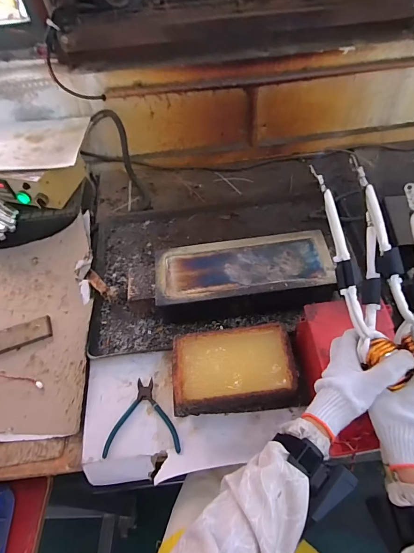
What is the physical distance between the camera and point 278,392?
1.681ft

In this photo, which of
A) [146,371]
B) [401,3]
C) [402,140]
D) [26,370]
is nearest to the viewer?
[146,371]

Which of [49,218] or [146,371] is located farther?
[49,218]

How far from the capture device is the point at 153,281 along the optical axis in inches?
26.94

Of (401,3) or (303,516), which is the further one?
(401,3)

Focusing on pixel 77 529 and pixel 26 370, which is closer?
pixel 26 370

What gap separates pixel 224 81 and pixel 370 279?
0.700m

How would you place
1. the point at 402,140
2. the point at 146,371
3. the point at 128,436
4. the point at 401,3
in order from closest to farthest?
1. the point at 128,436
2. the point at 146,371
3. the point at 401,3
4. the point at 402,140

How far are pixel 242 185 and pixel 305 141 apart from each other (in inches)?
10.05

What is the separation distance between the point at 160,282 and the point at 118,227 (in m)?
0.304

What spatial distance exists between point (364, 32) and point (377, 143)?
0.266 meters

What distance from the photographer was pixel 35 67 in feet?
3.132

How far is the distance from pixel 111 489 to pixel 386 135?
1390 millimetres

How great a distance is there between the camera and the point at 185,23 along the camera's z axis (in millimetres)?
861

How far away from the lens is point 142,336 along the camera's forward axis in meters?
0.689

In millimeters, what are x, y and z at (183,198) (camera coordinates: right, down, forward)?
(-58, -200, 980)

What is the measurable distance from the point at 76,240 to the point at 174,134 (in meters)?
0.419

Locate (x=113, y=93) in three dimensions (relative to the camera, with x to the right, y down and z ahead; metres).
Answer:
(-0.217, -0.424, 0.924)

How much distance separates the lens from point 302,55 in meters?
0.889

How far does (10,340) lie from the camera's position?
74.8 cm

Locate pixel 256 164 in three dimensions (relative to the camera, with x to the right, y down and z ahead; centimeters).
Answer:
(15.3, -31.4, 105.3)

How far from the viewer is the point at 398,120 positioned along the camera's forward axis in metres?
1.014

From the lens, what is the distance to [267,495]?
296 mm
